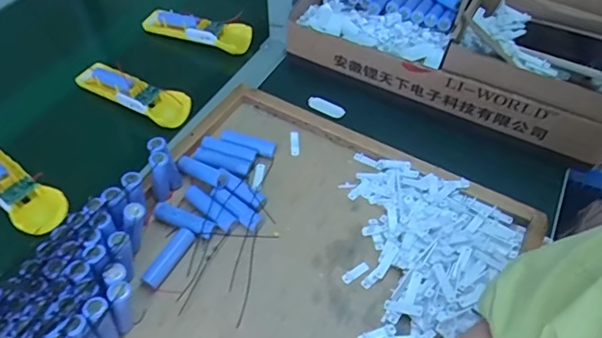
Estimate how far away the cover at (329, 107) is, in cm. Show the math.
Edges: (307, 99), (344, 115)
Real size ≈ 5.2 cm
Size in pixels = √((344 − 307)² + (115 − 99)²) = 40 px
Focal length ≈ 480 px
Distance = focal length × real size / size in pixels = 480 × 5.2 / 40 = 62.4 cm
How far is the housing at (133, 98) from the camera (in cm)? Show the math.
Edges: (76, 76), (188, 116)
Real size ≈ 15.3 cm
Size in pixels = √((188 − 76)² + (116 − 76)²) = 119 px
Distance = focal length × real size / size in pixels = 480 × 15.3 / 119 = 61.7 cm
